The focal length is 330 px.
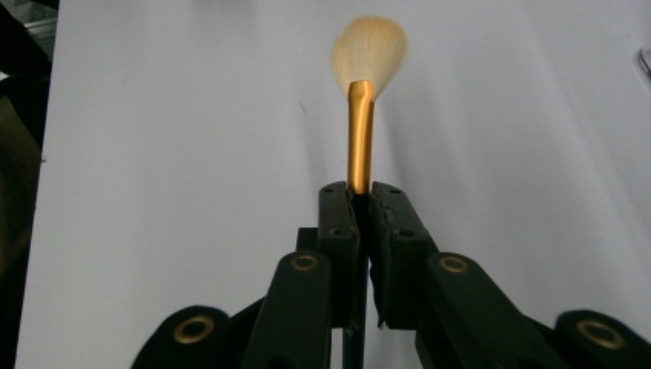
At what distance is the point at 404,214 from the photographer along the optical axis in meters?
0.080

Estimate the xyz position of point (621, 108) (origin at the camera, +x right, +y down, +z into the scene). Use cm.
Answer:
(13.0, -3.4, 14.6)

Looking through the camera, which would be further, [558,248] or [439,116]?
[439,116]

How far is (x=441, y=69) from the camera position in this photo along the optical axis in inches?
6.40

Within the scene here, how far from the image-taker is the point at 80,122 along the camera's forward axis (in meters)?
0.177

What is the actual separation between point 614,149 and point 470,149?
5.9cm

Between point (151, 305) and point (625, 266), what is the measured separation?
18.8 centimetres

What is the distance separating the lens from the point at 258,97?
16.9 centimetres

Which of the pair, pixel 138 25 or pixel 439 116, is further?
pixel 138 25

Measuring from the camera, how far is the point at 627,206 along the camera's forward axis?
13.2cm

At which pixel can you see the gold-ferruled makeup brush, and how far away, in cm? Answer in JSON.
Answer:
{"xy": [361, 116], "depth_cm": 9.1}

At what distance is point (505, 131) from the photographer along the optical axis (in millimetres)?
148

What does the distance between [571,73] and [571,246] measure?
8.2 cm

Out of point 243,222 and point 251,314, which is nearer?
point 251,314

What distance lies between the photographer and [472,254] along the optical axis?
0.132 m

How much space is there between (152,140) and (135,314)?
0.082 meters

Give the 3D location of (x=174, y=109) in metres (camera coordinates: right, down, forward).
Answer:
(-0.078, -0.039, 0.173)

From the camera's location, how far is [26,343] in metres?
0.140
